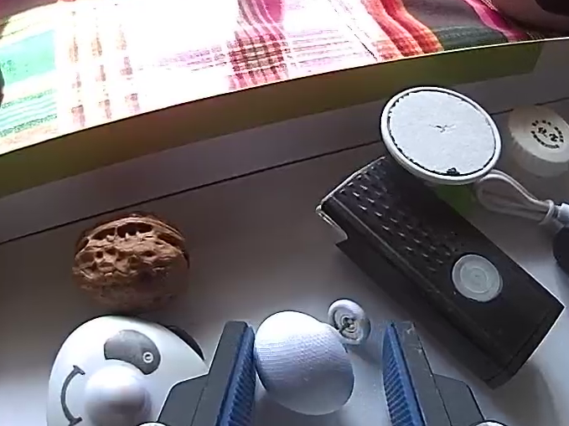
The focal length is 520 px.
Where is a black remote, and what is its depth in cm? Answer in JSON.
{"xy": [402, 232], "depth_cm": 12.6}
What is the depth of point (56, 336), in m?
0.12
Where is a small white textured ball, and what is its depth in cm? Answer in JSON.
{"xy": [305, 368], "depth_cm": 10.5}
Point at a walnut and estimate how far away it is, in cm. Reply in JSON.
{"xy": [132, 263], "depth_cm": 11.3}
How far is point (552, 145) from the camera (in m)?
0.16
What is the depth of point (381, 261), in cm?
12.5
